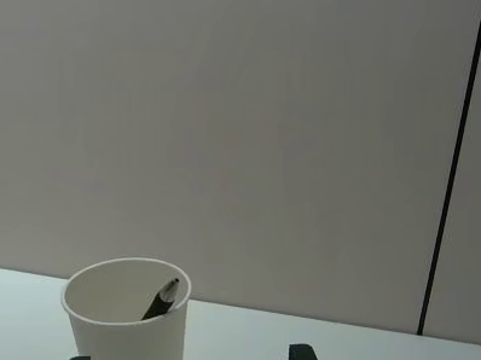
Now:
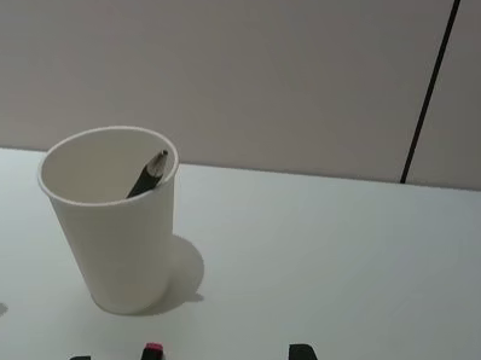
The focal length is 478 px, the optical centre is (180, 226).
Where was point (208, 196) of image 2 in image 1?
[222, 332]
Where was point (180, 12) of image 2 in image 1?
[205, 166]
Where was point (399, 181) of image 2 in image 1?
[415, 333]
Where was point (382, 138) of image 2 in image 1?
[390, 287]
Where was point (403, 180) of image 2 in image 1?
[419, 332]
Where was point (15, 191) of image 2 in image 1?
[39, 313]
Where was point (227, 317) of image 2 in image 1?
out of view
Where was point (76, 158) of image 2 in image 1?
[99, 283]
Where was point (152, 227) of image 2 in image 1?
[162, 351]
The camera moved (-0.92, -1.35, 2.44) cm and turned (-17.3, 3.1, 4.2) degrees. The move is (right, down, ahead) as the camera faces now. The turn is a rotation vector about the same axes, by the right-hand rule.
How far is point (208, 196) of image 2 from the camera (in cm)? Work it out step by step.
Match in image 1: (222, 332)
Lens distortion: small
With the camera's turn undone = (222, 332) rotated by (17.3, -3.1, -4.2) degrees = (198, 184)
Shift in y = 184 − 196 = -12 px
Pixels from centre = 184 − 226 = -42 px
Depth = (focal length × move down − pixels from centre × move ahead) ÷ shift = (478 × (-1.35) − (-42) × 2.44) ÷ (-12) = (-645.3 − (-102.48)) ÷ (-12) = -542.82 ÷ (-12) = 45.2 cm
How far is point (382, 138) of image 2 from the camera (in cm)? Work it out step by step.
Match in image 1: (390, 287)
Lens distortion: small
With the camera's turn undone = (390, 287) rotated by (17.3, -3.1, -4.2) degrees = (361, 127)
Shift in x = 361 − 382 = -21 px
Pixels from centre = 361 − 180 = 181 px
Depth = (focal length × move right − pixels from centre × move ahead) ÷ shift = (478 × (-0.92) − 181 × 2.44) ÷ (-21) = (-439.76 − 441.64) ÷ (-21) = -881.4 ÷ (-21) = 42.0 cm
